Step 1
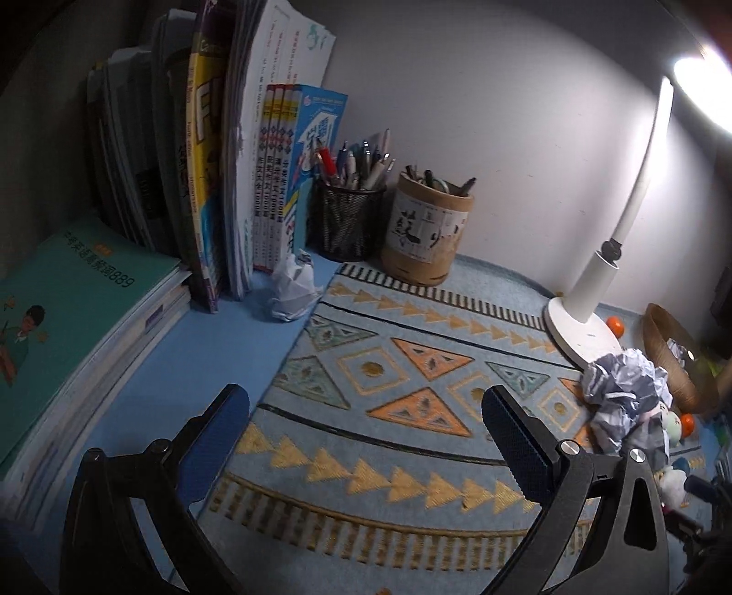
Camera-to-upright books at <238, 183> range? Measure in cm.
The camera is 19.7 cm from the upright books at <238, 183>.
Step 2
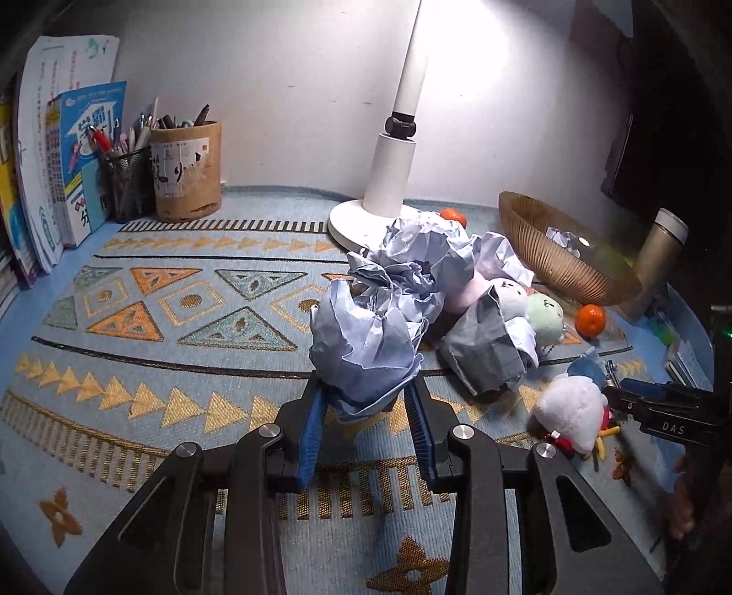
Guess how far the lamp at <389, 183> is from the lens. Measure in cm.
I'd say 31.4 cm.
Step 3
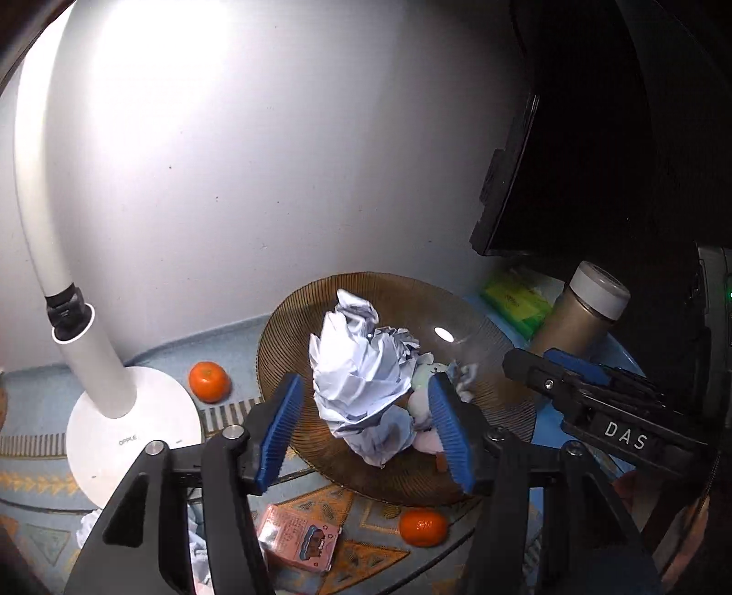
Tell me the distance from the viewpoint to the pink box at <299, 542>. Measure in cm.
14.5 cm from the camera.
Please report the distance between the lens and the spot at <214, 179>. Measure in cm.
Estimated at 19.2 cm.
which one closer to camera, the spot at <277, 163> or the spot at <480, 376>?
It's the spot at <277, 163>.
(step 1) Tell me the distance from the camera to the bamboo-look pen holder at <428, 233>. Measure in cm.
30.4 cm.
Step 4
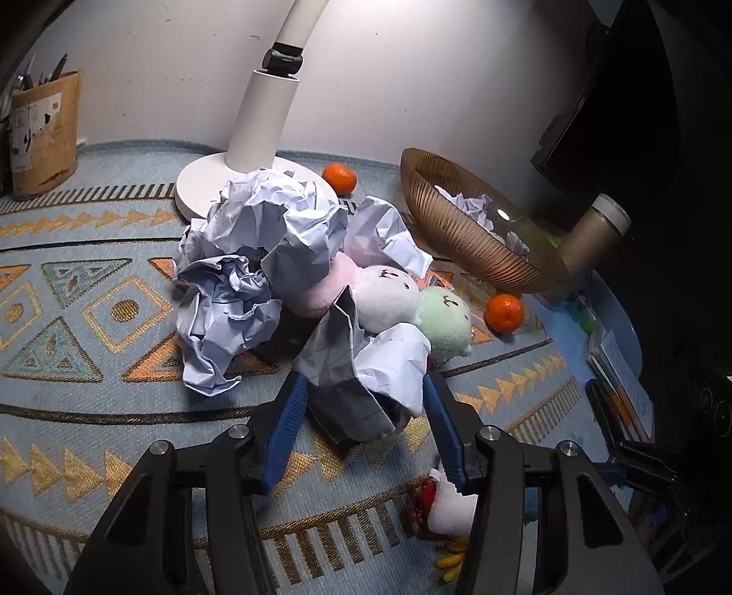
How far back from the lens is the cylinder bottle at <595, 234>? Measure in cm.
Around 29.3 cm.
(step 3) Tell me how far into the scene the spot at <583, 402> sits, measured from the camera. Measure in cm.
The camera is 8.7 cm from the spot at <583, 402>.
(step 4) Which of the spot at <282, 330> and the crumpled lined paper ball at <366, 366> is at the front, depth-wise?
The crumpled lined paper ball at <366, 366> is nearer.
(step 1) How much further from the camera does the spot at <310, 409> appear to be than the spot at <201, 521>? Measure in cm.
8.4 cm farther.
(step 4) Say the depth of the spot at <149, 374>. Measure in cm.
I'd say 11.0 cm.
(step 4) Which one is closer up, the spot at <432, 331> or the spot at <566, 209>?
That's the spot at <432, 331>.
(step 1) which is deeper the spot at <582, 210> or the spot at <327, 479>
The spot at <582, 210>, it's more distant.
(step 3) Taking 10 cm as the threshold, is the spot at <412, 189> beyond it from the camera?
Yes
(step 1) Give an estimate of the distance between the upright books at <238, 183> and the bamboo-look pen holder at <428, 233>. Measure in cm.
My estimate is 20.5 cm.
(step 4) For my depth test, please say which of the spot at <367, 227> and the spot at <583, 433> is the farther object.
The spot at <583, 433>, it's more distant.
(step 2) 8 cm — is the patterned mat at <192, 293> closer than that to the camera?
No
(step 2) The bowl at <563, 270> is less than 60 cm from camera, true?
Yes
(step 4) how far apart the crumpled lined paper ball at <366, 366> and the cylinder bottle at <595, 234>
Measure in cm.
Roughly 40.1 cm.
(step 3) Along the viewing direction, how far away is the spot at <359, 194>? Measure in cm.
Roughly 27.3 cm from the viewpoint.
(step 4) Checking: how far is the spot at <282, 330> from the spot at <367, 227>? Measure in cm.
About 7.9 cm.
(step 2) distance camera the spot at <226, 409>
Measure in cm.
About 14.1 cm from the camera.
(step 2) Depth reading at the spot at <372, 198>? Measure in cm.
The depth is 33.2 cm.
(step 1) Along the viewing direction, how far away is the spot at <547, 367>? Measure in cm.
It's 26.9 cm away.
